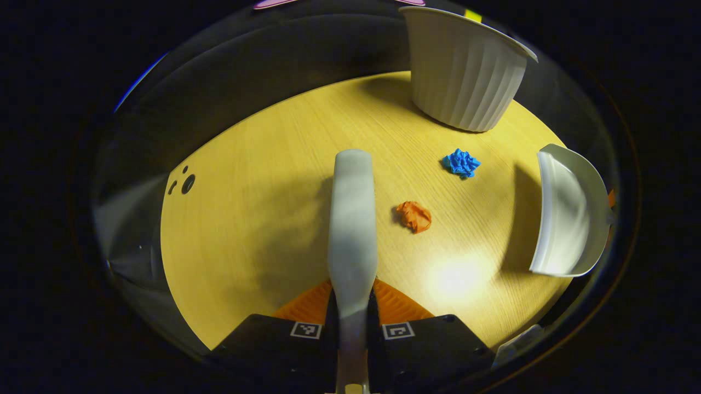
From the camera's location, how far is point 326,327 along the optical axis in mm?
69

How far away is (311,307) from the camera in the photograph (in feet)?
0.294

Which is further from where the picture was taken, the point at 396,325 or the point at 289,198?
the point at 289,198

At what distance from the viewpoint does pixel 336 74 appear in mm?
314

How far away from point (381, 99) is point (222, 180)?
337 millimetres

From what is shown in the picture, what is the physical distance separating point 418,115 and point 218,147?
0.408 meters

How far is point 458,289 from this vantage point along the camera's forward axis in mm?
138

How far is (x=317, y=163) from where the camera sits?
8.98 inches

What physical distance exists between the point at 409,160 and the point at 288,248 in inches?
7.59

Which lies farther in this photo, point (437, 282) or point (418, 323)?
point (437, 282)

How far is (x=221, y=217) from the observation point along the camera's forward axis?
209 mm

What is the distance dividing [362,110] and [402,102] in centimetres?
8.4

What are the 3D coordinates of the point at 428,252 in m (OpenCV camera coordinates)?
(0.082, 0.063, 0.162)

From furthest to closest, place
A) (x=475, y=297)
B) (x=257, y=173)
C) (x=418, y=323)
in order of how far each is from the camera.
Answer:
1. (x=257, y=173)
2. (x=475, y=297)
3. (x=418, y=323)

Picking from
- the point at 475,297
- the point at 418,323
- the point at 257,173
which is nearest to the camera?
the point at 418,323

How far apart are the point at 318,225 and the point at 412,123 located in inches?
8.90

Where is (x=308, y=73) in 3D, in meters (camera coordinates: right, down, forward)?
(-0.092, -0.317, 0.281)

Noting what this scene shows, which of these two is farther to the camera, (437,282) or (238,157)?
(238,157)

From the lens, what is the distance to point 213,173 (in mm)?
252

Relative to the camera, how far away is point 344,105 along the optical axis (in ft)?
0.933

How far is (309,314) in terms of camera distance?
0.081 metres

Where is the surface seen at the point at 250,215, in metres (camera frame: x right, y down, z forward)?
(-0.132, 0.024, 0.205)

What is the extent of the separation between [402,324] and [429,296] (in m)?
0.102
